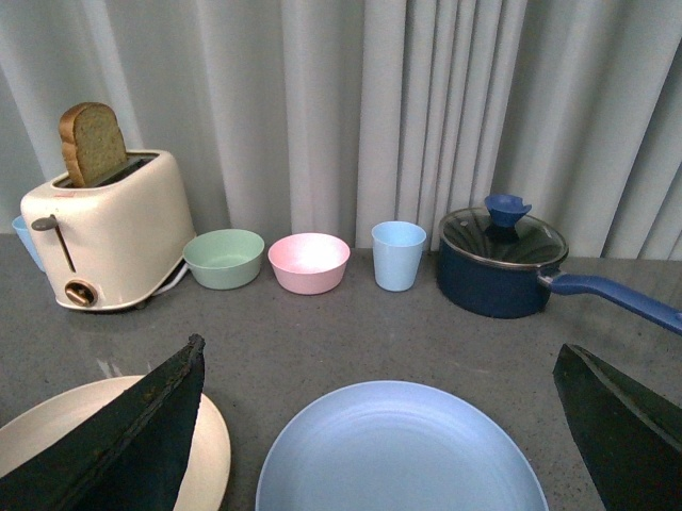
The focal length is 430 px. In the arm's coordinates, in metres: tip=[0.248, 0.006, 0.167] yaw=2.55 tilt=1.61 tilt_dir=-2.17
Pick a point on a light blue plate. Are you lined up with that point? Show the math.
Light blue plate: pixel (401, 452)
Spot straight below the gripper: below the picture
Gap right in the picture ≈ 0.038 m
Gap up in the picture ≈ 0.178 m
Picture right, in the arm's axes = (cos(yaw), sin(yaw)) = (cos(2.55), sin(2.55)) = (-0.830, 0.558)
Picture up, in the arm's axes = (-sin(yaw), cos(yaw)) = (-0.558, -0.830)
Move = gap right × picture right + gap up × picture up = 0.038 × (-0.830, 0.558) + 0.178 × (-0.558, -0.830) = (-0.131, -0.127) m
Target = tip + move = (0.248, 0.006) + (-0.131, -0.127) = (0.117, -0.121) m
Length of the move = √((-0.131)² + (-0.127)²) = 0.182 m
Lined up (within 0.02 m)? 0.182 ≥ 0.02, so no
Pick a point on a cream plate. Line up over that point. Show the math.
Cream plate: pixel (43, 437)
Spot straight below the gripper: below the picture
Gap right in the picture ≈ -0.282 m
Gap up in the picture ≈ 0.181 m
Picture right, in the arm's axes = (cos(yaw), sin(yaw)) = (cos(2.55), sin(2.55)) = (-0.830, 0.558)
Picture up, in the arm's axes = (-sin(yaw), cos(yaw)) = (-0.558, -0.830)
Move = gap right × picture right + gap up × picture up = -0.282 × (-0.830, 0.558) + 0.181 × (-0.558, -0.830) = (0.133, -0.308) m
Target = tip + move = (0.248, 0.006) + (0.133, -0.308) = (0.381, -0.302) m
Length of the move = √(0.133² + (-0.308)²) = 0.335 m
Lined up before moving (within 0.02 m)? 0.335 ≥ 0.02, so no
